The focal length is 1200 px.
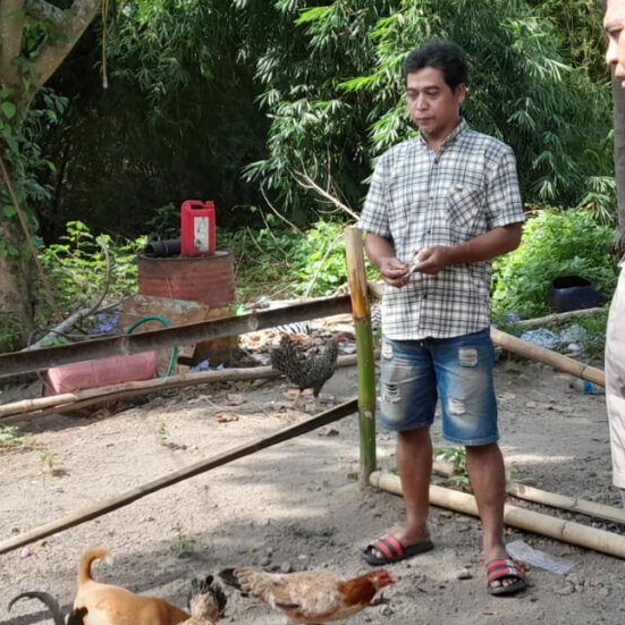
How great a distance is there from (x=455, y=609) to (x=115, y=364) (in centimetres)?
482

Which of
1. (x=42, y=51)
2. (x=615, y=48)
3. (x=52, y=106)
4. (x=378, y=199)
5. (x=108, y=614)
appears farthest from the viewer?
(x=52, y=106)

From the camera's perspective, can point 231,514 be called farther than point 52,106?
No

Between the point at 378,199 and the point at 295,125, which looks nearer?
the point at 378,199

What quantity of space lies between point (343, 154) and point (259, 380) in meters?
7.23

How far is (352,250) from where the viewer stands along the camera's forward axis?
19.7ft

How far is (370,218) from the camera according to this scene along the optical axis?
5323 mm

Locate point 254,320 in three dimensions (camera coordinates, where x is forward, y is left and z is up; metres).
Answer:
(5.58, 0.27, -0.04)

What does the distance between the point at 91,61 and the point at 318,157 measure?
12.0 feet

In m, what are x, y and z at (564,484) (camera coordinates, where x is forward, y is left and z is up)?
(6.57, -1.38, -0.95)

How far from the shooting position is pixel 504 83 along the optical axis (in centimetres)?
1624

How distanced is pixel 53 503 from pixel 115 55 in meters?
11.9

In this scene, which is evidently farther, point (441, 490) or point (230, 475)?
point (230, 475)

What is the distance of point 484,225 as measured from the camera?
16.5 ft

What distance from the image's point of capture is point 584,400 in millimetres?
8759

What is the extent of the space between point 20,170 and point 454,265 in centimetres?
672

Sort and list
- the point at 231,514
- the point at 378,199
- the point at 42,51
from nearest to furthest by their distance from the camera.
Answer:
the point at 378,199 < the point at 231,514 < the point at 42,51

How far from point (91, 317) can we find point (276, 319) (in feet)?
18.4

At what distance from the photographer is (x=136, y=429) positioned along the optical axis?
8.42m

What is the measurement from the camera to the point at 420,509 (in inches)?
215

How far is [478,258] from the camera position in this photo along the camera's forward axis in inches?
193

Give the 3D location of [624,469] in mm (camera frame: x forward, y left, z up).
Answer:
(2675, -696, -350)

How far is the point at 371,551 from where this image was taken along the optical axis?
5.46 m
